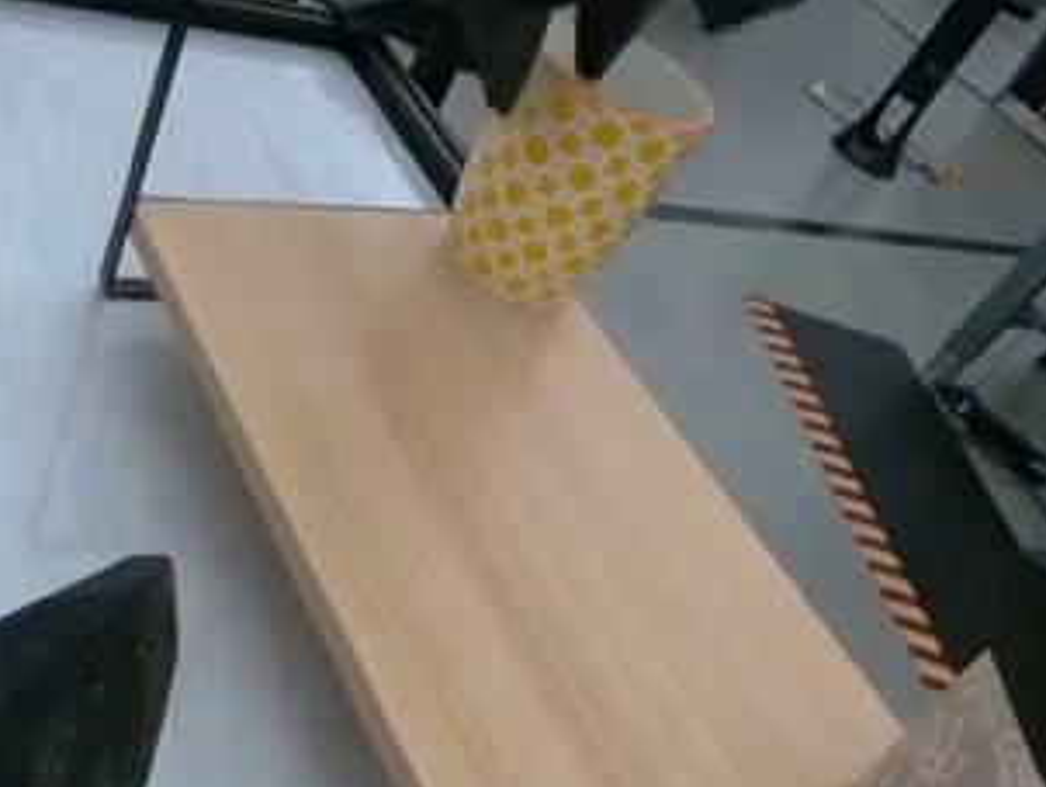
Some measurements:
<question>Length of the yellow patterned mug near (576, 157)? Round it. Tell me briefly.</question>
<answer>That's around 13 cm.</answer>
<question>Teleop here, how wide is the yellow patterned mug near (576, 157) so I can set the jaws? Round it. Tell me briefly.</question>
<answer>Looks like 7 cm.</answer>
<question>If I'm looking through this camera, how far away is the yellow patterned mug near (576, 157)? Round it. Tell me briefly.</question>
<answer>Maybe 44 cm.</answer>
